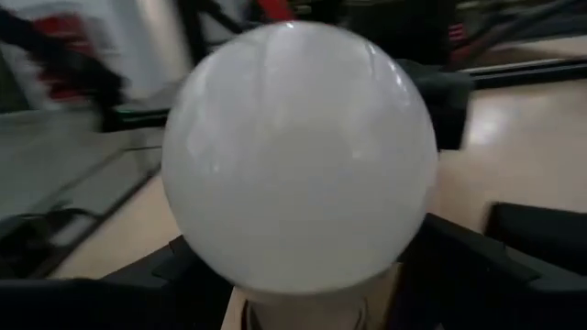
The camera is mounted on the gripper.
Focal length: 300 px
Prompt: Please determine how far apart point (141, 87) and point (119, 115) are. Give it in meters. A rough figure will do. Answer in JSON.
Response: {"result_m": 4.56}

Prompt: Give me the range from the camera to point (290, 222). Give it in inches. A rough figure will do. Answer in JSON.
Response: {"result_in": 2}

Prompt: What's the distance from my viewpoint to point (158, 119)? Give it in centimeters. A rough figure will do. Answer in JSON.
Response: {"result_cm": 64}

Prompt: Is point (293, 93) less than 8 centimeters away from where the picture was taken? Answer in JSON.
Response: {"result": true}

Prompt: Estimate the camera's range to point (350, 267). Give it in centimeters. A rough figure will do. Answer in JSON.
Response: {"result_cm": 6}

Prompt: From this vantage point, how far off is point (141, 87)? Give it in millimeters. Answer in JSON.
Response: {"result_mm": 4593}

